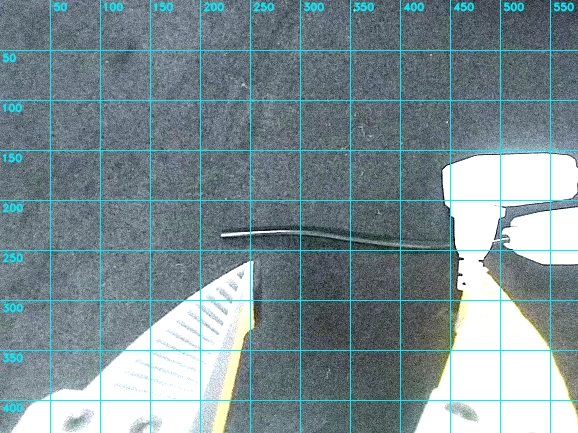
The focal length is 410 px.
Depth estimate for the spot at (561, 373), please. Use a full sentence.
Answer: From the look of it, the spot at (561, 373) is 7.7 inches from the camera.
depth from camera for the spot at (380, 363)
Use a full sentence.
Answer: The camera sees the spot at (380, 363) at a depth of 7.1 inches.
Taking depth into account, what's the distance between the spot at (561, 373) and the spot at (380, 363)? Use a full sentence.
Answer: Measured in 3D, the distance from the spot at (561, 373) to the spot at (380, 363) is 3.6 inches.
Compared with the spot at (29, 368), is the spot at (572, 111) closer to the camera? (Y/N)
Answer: N
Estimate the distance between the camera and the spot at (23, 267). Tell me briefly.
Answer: The depth of the spot at (23, 267) is 6.2 inches.
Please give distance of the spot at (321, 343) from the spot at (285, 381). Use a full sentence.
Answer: Measured point to point, the spot at (321, 343) and the spot at (285, 381) are 0.8 inches apart.
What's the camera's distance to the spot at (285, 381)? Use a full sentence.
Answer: The camera is separated from the spot at (285, 381) by 6.7 inches.
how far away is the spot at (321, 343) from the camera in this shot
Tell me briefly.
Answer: The spot at (321, 343) is at a depth of 6.9 inches.
